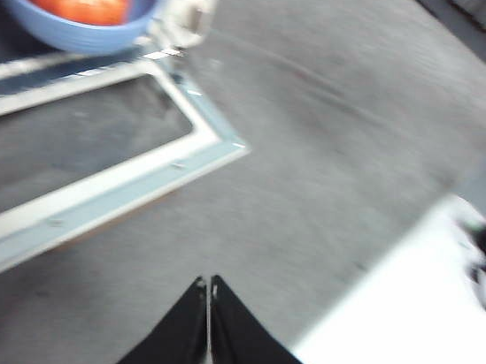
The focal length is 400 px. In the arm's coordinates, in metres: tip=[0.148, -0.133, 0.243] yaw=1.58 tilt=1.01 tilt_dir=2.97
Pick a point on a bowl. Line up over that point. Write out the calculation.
Bowl: pixel (65, 34)
Spot straight below the gripper: below the image
Offset right in the image ≈ -0.094 m
Offset up in the image ≈ 0.257 m
Image right, in the arm's axes = (cos(yaw), sin(yaw)) = (cos(1.58), sin(1.58)) = (-0.009, 1.000)
Image up, in the arm's axes = (-sin(yaw), cos(yaw)) = (-1.000, -0.009)
Move = offset right × image right + offset up × image up = -0.094 × (-0.009, 1.000) + 0.257 × (-1.000, -0.009) = (-0.256, -0.096) m
Goal = tip + move = (0.148, -0.133) + (-0.256, -0.096) = (-0.108, -0.229) m
Distance to move = √((-0.256)² + (-0.096)²) = 0.273 m
Lined up already (within 0.02 m)? 0.273 ≥ 0.02, so no
